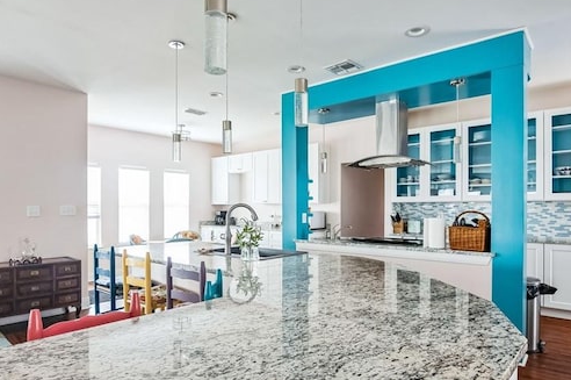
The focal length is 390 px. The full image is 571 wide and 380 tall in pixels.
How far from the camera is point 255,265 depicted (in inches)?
94.8

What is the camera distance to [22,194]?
14.2ft

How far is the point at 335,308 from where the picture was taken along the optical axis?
1335 millimetres

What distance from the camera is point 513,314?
2.88 metres

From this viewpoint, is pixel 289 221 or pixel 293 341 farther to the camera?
pixel 289 221

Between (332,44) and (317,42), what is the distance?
0.45 feet

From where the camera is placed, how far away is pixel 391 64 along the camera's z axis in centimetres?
373

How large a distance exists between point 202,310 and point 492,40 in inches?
121

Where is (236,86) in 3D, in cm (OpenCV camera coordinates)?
(-56, -117, 457)

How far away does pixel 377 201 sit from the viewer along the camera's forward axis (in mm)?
6884

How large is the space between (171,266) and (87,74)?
2726 mm

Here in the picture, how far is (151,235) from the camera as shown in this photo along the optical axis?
7224mm

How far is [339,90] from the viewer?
4.16m

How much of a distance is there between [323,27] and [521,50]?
4.95ft

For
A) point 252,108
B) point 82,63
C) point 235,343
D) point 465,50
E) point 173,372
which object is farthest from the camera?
point 252,108

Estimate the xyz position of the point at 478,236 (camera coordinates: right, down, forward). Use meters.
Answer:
(1.54, 0.37, 3.09)

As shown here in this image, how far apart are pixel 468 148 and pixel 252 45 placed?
2.97 m

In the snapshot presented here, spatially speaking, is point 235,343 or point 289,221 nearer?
point 235,343

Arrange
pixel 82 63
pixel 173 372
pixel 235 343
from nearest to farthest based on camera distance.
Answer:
pixel 173 372
pixel 235 343
pixel 82 63

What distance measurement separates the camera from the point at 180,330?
1118 millimetres

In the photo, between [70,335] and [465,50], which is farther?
[465,50]

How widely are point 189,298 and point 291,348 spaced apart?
57.8 inches

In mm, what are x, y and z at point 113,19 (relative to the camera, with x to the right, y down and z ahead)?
(-1249, -1232, 2969)
